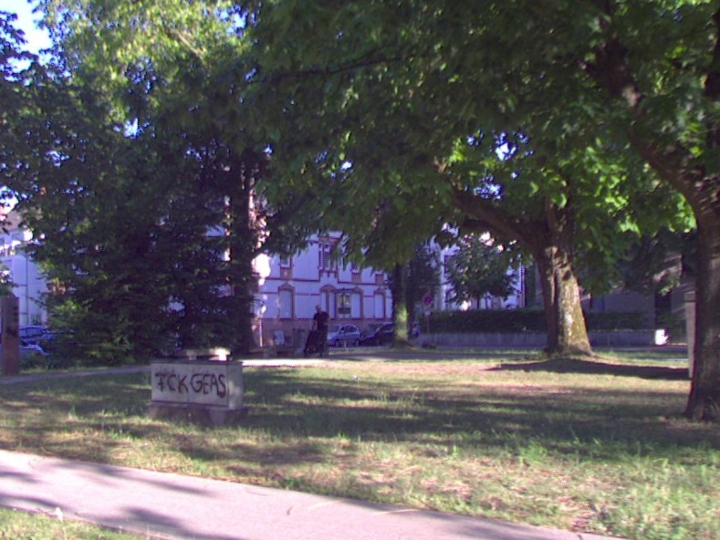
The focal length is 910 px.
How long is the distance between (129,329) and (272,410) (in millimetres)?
14730

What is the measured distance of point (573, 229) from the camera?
74.3ft

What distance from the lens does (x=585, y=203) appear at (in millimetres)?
20443

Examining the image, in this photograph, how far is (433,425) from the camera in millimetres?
9955

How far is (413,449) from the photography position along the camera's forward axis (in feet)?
28.4

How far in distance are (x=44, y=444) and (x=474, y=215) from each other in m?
16.6

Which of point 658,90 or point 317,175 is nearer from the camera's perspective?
point 658,90

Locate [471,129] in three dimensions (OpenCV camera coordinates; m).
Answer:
(1.26, -1.57, 10.86)

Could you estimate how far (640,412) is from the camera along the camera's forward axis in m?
10.7

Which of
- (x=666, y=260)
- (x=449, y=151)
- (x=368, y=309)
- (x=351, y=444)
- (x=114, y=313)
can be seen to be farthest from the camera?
(x=368, y=309)

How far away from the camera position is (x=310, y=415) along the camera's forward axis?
10666mm

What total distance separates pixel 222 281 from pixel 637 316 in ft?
82.7

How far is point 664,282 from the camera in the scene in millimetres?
47280

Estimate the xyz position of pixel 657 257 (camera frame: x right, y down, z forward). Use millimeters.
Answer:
(14612, -545, 47033)

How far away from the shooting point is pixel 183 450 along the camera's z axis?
8.72 metres

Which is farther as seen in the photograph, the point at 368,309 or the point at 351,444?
the point at 368,309

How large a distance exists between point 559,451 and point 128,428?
482 cm

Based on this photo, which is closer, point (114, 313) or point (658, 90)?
point (658, 90)

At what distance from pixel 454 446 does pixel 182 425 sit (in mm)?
3327

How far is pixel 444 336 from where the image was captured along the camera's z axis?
52.3 metres

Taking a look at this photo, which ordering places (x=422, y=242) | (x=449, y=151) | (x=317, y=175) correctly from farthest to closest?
(x=422, y=242), (x=317, y=175), (x=449, y=151)

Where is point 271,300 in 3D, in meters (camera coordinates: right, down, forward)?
(-6.56, 2.16, 65.92)

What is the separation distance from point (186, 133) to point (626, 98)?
55.3 ft
